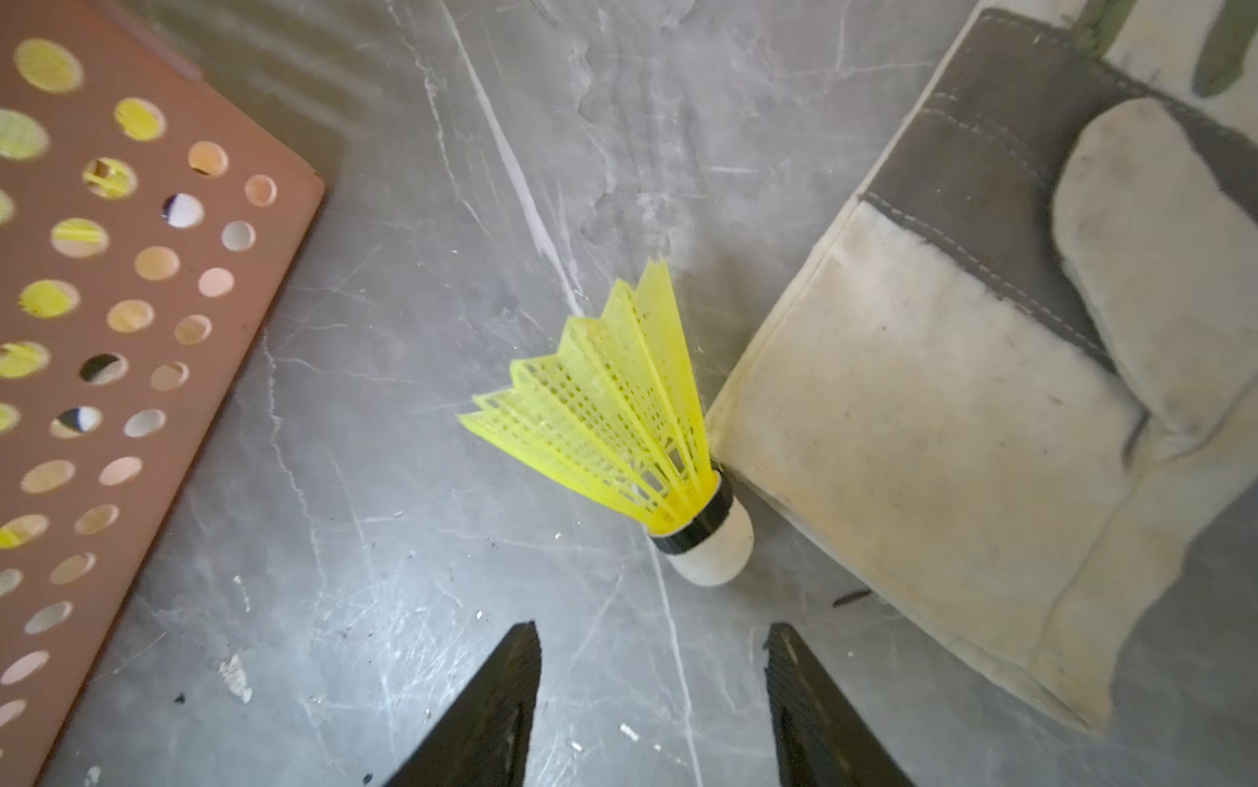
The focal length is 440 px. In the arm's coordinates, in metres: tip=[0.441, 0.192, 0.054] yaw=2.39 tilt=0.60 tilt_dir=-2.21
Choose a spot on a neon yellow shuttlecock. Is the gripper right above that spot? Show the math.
Neon yellow shuttlecock: at (596, 416)
Spot straight below the gripper: (656, 589)
Gap right in the picture ≈ -0.011 m
Gap up in the picture ≈ 0.046 m
Picture right, in the arm's axes = (cos(yaw), sin(yaw)) = (cos(2.39), sin(2.39)) = (-0.731, 0.683)
Picture up, in the arm's axes = (-sin(yaw), cos(yaw)) = (-0.683, -0.731)
Move = gap right * picture right + gap up * picture up = -0.011 * (-0.731, 0.683) + 0.046 * (-0.683, -0.731) = (-0.023, -0.041) m
Target = tip + move = (0.441, 0.192) + (-0.023, -0.041) = (0.418, 0.151) m
Length of the move = sqrt((-0.023)^2 + (-0.041)^2) = 0.047 m
Lined up (within 0.02 m)? 0.047 >= 0.02, so no
